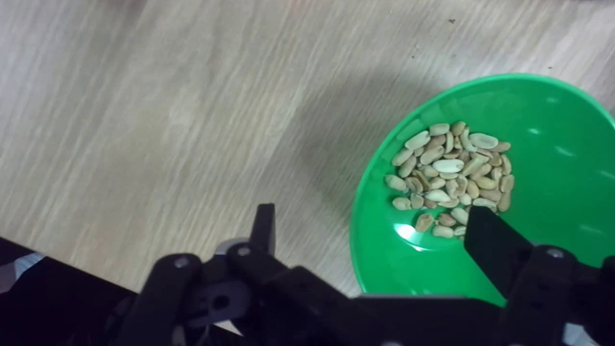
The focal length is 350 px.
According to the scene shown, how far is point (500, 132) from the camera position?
0.230m

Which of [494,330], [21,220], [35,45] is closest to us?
[494,330]

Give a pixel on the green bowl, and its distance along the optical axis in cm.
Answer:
(548, 164), 22.5 cm

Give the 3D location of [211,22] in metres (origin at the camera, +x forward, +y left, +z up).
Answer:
(0.214, 0.059, 0.092)

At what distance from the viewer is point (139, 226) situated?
237 mm

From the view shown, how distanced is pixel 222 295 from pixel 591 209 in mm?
223

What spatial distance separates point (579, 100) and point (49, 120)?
11.89 inches

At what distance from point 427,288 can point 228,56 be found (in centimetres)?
19.5

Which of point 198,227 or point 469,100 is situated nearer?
point 469,100

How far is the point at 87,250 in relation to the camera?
238 mm

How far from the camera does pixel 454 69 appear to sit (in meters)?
0.233

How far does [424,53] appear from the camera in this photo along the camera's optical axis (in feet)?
0.752

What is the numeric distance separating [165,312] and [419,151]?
188mm

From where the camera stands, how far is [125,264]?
242mm

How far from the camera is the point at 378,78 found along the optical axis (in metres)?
0.230

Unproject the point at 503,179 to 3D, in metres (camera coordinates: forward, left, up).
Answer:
(0.243, -0.135, -0.003)

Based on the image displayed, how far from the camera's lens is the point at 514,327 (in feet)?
0.243

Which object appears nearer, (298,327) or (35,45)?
(298,327)
